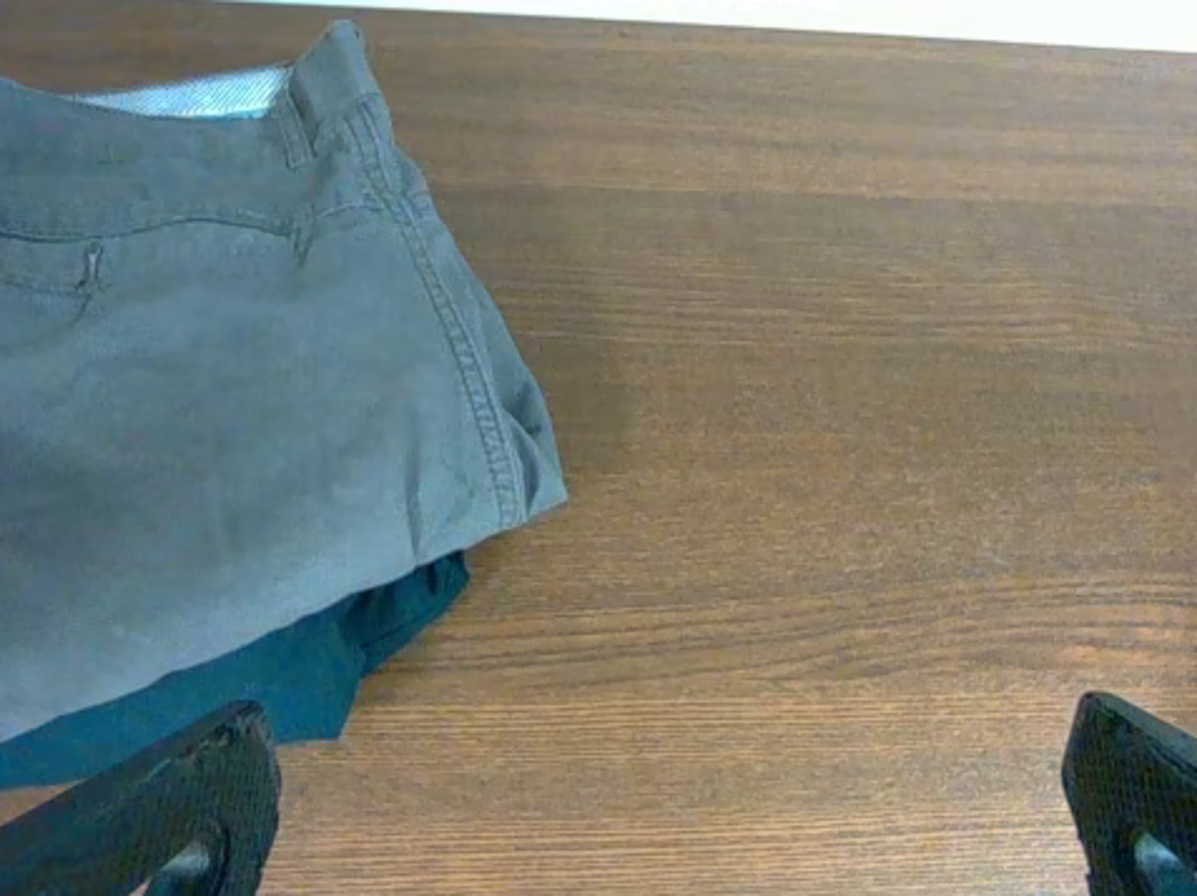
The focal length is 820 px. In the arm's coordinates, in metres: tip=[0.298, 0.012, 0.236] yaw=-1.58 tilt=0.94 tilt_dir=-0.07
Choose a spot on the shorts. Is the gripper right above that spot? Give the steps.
Shorts: at (151, 405)
Where the gripper would land: (620, 837)
Gap right in the image ≈ -0.168 m
Gap up in the image ≈ 0.128 m
Image right, in the arm's axes = (cos(yaw), sin(yaw)) = (cos(-1.58), sin(-1.58)) = (-0.009, -1.000)
Image up, in the arm's axes = (-sin(yaw), cos(yaw)) = (1.000, -0.009)
Move = gap right × image right + gap up × image up = -0.168 × (-0.009, -1.000) + 0.128 × (1.000, -0.009) = (0.130, 0.167) m
Goal = tip + move = (0.298, 0.012) + (0.130, 0.167) = (0.428, 0.179) m
Distance to move = √(0.130² + 0.167²) = 0.212 m
Lined up (within 0.02 m)? 0.212 ≥ 0.02, so no
